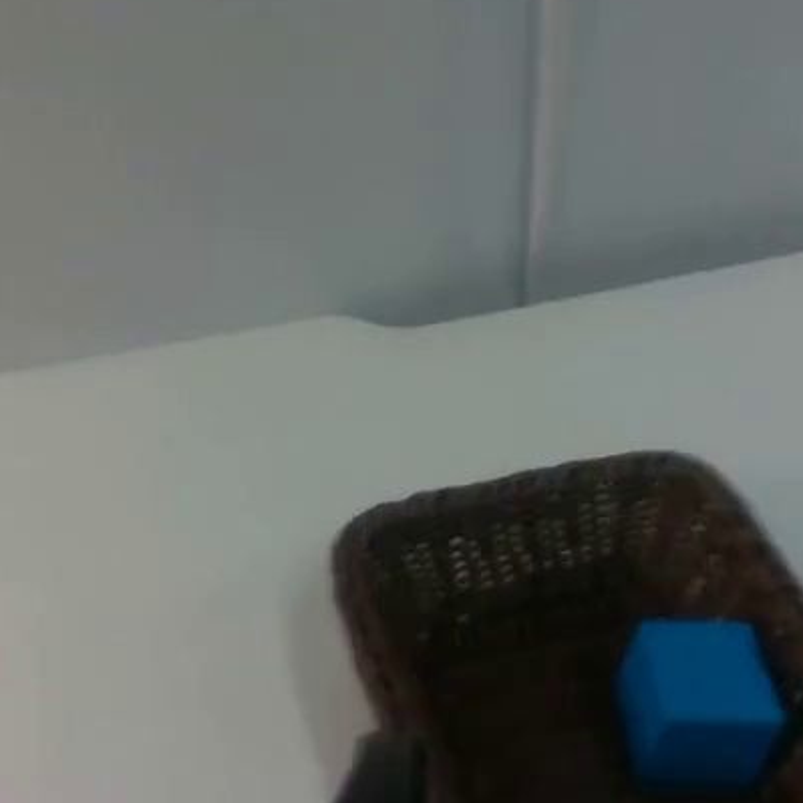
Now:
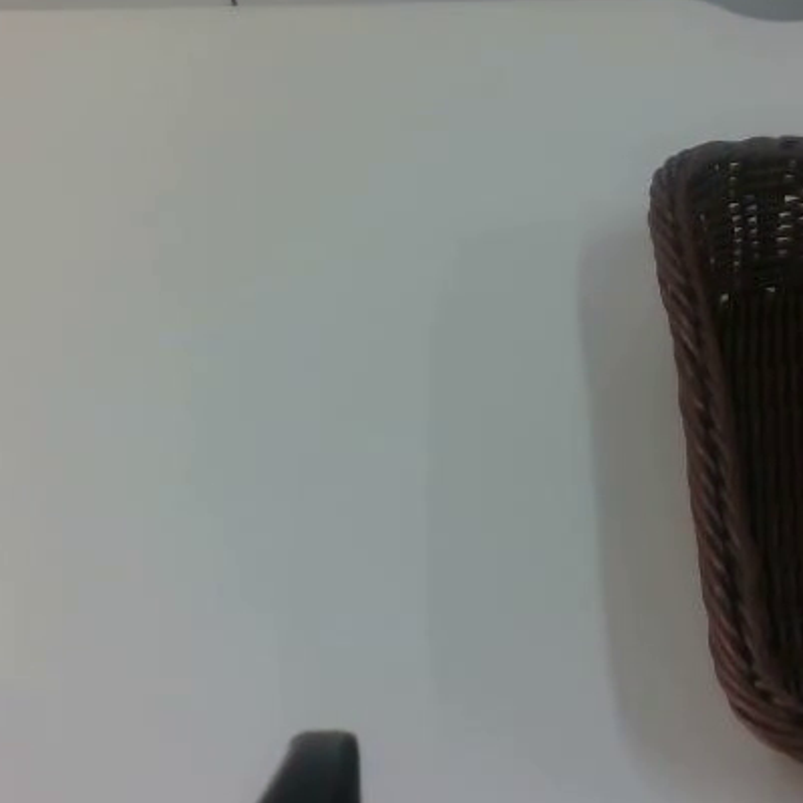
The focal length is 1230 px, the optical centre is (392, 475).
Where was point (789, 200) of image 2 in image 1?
[457, 541]
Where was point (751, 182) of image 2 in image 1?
[420, 535]
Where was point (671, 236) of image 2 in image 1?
[356, 619]
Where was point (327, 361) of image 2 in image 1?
[48, 791]
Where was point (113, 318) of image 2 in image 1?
out of view
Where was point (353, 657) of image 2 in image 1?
out of view
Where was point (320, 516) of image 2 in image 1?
out of view
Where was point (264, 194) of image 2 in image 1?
out of view
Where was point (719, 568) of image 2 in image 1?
out of view
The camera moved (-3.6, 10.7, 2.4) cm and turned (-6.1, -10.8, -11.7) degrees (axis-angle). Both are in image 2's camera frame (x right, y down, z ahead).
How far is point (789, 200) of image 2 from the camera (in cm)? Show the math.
Same point in image 1: (457, 541)
Lens distortion: small
Without the rotation = (457, 541) rotated by (6.1, 10.8, 11.7) degrees = (691, 447)
Parallax in y = 447 - 200 = 247 px
Pixels from centre = 447 - 475 = -28 px
Depth = (focal length · move down - pixels from centre · move ahead) / parallax = (1230 · 10.7 - (-28) · 2.4) / 247 = (13161 - (-67.2)) / 247 = 13228.2 / 247 = 53.6 cm
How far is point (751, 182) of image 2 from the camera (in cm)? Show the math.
Same point in image 1: (420, 535)
Lens distortion: small
Without the rotation = (420, 535) rotated by (6.1, 10.8, 11.7) degrees = (655, 433)
Parallax in y = 433 - 182 = 251 px
Pixels from centre = 433 - 475 = -42 px
Depth = (focal length · move down - pixels from centre · move ahead) / parallax = (1230 · 10.7 - (-42) · 2.4) / 251 = (13161 - (-100.8)) / 251 = 13261.8 / 251 = 52.8 cm
